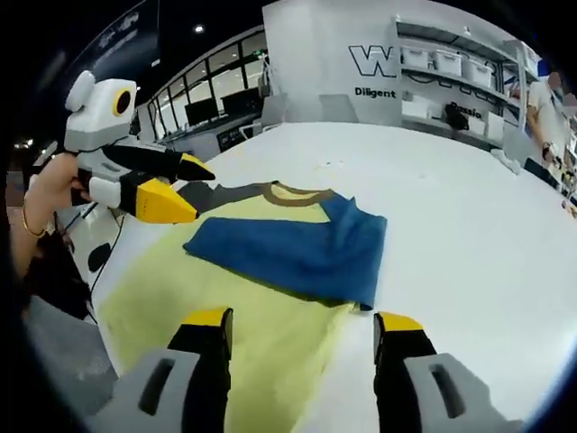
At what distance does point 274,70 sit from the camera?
6.009ft

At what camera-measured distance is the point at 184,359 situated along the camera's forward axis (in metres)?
0.050

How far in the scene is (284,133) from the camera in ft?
2.567

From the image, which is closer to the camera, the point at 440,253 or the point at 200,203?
the point at 440,253

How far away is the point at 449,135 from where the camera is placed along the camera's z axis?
1449mm

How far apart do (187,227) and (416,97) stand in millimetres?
2264

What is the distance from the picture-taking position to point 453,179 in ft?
1.125

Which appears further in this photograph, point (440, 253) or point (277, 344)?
point (440, 253)

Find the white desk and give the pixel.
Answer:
(469, 234)

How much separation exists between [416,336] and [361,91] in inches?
105.38

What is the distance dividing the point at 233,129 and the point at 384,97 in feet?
6.280

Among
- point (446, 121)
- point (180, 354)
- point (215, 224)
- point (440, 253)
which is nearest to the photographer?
point (180, 354)

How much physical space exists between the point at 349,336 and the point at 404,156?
19.61 inches

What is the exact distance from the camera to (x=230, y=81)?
2832 mm

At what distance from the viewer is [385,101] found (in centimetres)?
185.4

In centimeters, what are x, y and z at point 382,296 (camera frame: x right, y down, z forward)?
(8.7, 7.3, 17.4)

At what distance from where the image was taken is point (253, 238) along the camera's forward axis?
264mm

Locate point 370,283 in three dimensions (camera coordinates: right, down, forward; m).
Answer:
(0.071, 0.058, 0.173)
